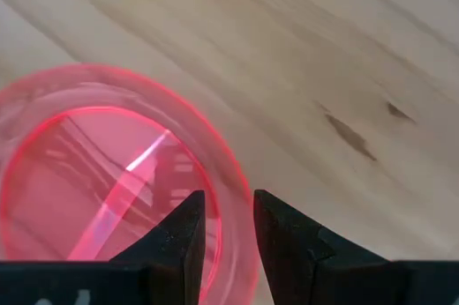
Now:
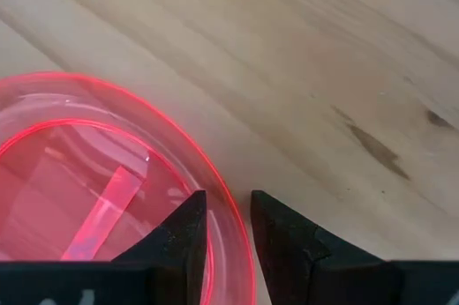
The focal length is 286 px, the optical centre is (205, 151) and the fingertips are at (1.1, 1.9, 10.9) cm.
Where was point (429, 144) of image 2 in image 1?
[392, 131]
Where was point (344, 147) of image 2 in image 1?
[323, 134]
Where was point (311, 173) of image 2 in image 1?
[297, 155]
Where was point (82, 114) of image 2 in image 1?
[102, 100]
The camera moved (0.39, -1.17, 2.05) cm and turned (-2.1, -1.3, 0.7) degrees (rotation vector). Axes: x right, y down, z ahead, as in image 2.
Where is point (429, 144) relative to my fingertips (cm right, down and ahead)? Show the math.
Match in image 1: (392, 131)
Lens distortion: small
Corrected for the turn = (392, 131) rotated by (2.1, 1.3, -0.7) degrees = (402, 118)
Parallax in x = 402 − 429 = -27 px
Pixels from centre = 402 − 205 = 197 px
Depth = (focal length × move right − pixels from centre × move ahead) / parallax = (286 × 0.39 − 197 × 2.05) / (-27) = (111.54 − 403.85) / (-27) = -292.31 / (-27) = 10.8 cm
Right of the camera = (x − centre x) × depth / focal length = (429 − 205) × 10.8 / 286 = 8.5 cm
Down from the camera = (y − centre y) × depth / focal length = (144 − 151) × 10.8 / 286 = -0.3 cm
Offset = (right, down, depth) − fingertips = (8.5, -0.3, 10.8) − (1.1, 1.9, 10.9) = (7.4, -2.2, -0.1) cm
Would closing now pinch that exact spot? no
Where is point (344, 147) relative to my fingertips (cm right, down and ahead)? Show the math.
Match in image 1: (323, 134)
Lens distortion: small
Corrected for the turn = (323, 134) rotated by (2.1, 1.3, -0.7) degrees = (331, 122)
Parallax in y = 122 − 147 = -25 px
Pixels from centre = 122 − 151 = -29 px
Depth = (focal length × move down − pixels from centre × move ahead) / parallax = (286 × (-1.17) − (-29) × 2.05) / (-25) = (-334.62 − (-59.45)) / (-25) = -275.17 / (-25) = 11.0 cm
Right of the camera = (x − centre x) × depth / focal length = (344 − 205) × 11.0 / 286 = 5.3 cm
Down from the camera = (y − centre y) × depth / focal length = (147 − 151) × 11.0 / 286 = -0.2 cm
Offset = (right, down, depth) − fingertips = (5.3, -0.2, 11.0) − (1.1, 1.9, 10.9) = (4.2, -2.1, 0.1) cm
Would closing now pinch that exact spot? no
